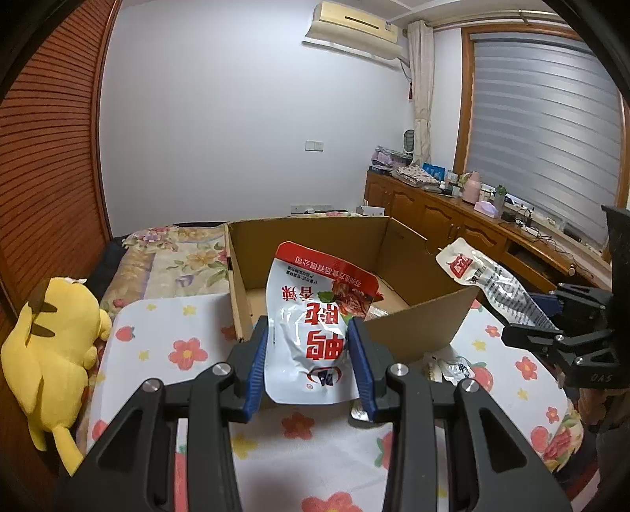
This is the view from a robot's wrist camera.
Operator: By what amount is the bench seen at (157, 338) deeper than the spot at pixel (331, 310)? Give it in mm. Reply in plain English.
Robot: Approximately 153 mm.
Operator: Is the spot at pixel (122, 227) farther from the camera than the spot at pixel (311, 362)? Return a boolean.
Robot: True
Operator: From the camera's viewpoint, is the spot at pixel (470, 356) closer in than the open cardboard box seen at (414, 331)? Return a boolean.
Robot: False
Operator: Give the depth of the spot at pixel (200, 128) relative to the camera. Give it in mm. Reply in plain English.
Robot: It's roughly 1556 mm from the lens.
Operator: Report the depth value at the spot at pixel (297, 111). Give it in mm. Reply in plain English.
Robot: About 1764 mm.
